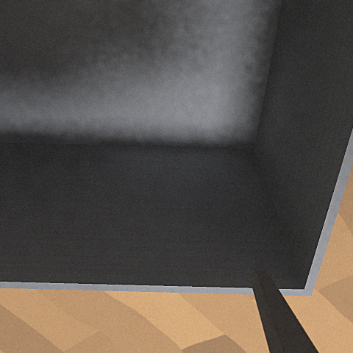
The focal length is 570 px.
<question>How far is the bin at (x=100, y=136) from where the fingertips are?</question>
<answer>about 11cm</answer>
